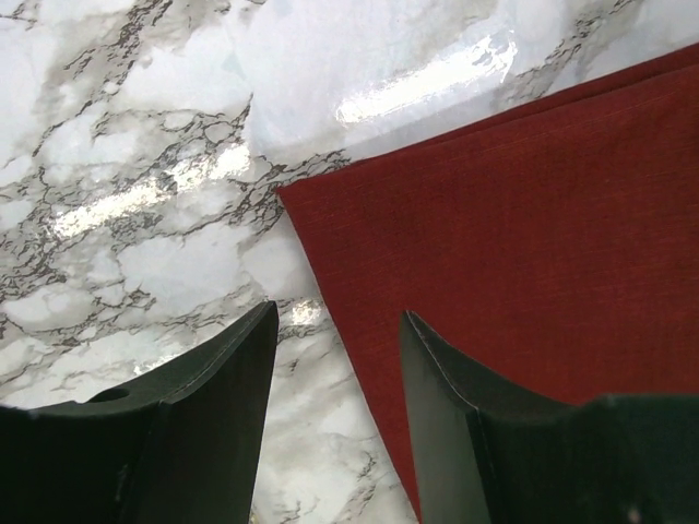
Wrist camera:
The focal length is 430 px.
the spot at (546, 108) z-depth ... 213 mm
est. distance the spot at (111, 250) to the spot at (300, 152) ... 102 mm
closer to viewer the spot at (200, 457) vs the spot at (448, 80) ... the spot at (200, 457)
